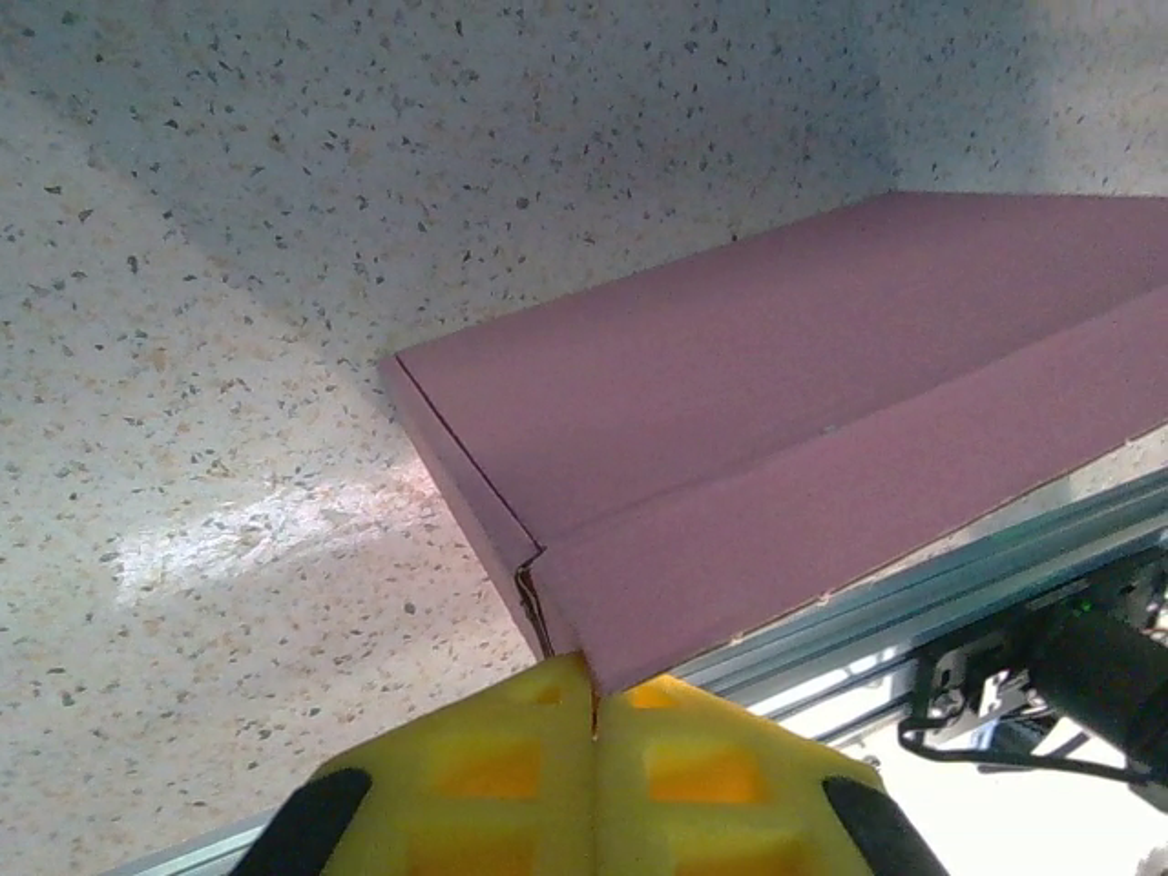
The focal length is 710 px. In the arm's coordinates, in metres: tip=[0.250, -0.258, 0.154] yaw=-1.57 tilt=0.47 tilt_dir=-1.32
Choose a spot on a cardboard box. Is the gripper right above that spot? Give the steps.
Cardboard box: pixel (670, 451)
Going straight down, the gripper lands at: (549, 634)
Error right in the picture ≈ 0.026 m
Error up in the picture ≈ 0.021 m
Picture right, in the arm's axes = (cos(yaw), sin(yaw)) = (cos(-1.57), sin(-1.57)) = (0.001, -1.000)
Picture up, in the arm's axes = (-sin(yaw), cos(yaw)) = (1.000, 0.001)
Move = error right · picture right + error up · picture up = 0.026 · (0.001, -1.000) + 0.021 · (1.000, 0.001) = (0.021, -0.026) m
Target = tip + move = (0.250, -0.258) + (0.021, -0.026) = (0.271, -0.284) m
Distance to move = √(0.021² + (-0.026)²) = 0.033 m
Lined up (within 0.02 m)? 0.033 ≥ 0.02, so no
